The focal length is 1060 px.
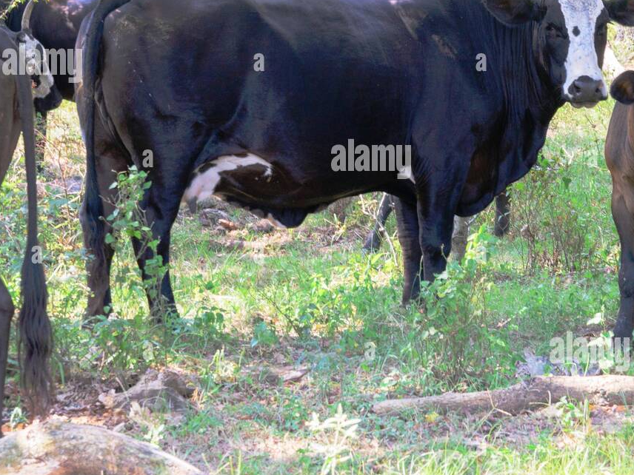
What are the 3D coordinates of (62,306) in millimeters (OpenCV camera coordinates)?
(-1521, 412, 6441)

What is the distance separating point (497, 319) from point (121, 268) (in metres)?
2.52

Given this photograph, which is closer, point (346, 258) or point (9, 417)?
point (9, 417)

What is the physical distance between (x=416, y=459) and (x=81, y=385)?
209cm

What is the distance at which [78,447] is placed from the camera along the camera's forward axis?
4176 mm

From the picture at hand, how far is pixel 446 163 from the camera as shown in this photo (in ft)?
24.1

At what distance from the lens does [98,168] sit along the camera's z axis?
7.35 m

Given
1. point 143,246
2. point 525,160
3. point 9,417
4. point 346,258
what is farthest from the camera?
point 346,258

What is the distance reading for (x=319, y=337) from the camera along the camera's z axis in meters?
6.96

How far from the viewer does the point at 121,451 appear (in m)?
4.20

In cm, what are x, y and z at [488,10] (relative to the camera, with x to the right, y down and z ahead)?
(124, -165, 757)

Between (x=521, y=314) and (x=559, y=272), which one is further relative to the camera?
(x=559, y=272)

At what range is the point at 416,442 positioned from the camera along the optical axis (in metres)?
4.89

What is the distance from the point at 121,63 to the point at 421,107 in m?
2.07

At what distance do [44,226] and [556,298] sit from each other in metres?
3.82

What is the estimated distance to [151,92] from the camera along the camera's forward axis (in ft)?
22.3

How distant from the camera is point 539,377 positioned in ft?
17.7

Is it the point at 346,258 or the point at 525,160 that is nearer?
the point at 525,160

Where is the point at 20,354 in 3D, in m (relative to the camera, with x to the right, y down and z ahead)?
(-1.41, 0.55, 5.13)

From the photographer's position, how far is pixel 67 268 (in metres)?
7.76

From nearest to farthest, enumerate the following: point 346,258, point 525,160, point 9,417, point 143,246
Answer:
point 9,417 → point 143,246 → point 525,160 → point 346,258

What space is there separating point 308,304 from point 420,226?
3.37 ft

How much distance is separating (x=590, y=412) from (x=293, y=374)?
175 centimetres
